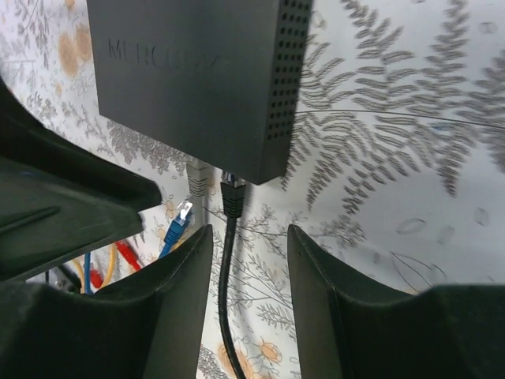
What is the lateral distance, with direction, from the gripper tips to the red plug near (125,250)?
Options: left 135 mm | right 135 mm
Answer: left 135 mm
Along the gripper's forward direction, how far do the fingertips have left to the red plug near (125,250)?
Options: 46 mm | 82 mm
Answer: 82 mm
